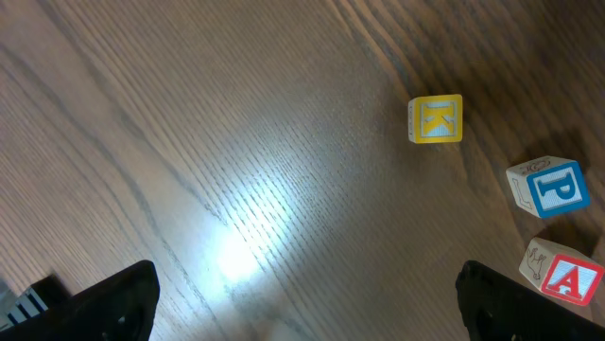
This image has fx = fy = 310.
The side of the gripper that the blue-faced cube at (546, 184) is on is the right.
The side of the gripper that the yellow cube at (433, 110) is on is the right.
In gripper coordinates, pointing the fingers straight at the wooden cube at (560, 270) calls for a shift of 17 cm right and 7 cm down.
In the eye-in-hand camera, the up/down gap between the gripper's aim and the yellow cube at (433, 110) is 2 cm up.
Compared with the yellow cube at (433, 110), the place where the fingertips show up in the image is lower.
